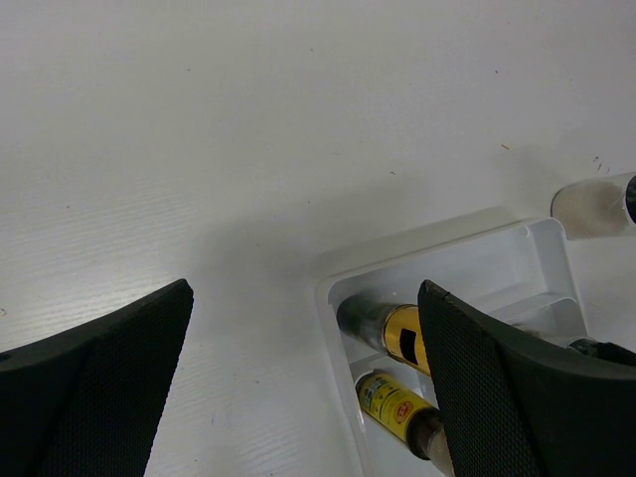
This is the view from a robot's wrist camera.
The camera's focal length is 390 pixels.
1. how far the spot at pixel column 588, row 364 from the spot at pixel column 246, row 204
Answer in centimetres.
32 centimetres
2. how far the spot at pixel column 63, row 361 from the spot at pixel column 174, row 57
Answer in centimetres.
35 centimetres
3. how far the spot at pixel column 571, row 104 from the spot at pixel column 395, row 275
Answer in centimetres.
32 centimetres
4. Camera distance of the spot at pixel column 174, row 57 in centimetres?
36 centimetres
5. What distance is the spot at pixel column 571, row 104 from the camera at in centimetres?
48 centimetres
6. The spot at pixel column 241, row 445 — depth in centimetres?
35 centimetres
